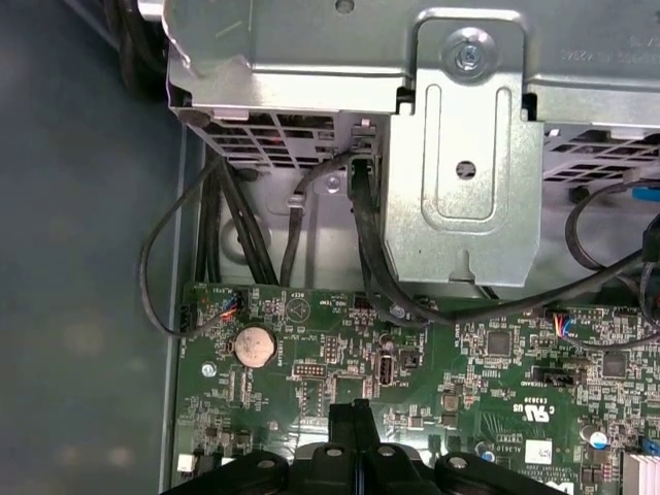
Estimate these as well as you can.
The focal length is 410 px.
please estimate depth for the metal drive cage at pixel 459,154
12.7 cm
What's the distance between the metal drive cage at pixel 459,154 and point 581,418?
16.1 cm
Is the coin battery at pixel 254,347 more than 46 cm from where the picture was taken?
No
Camera-to-point 228,338 range?
20.6 cm
camera to point 594,474 distance pls
20.1 cm
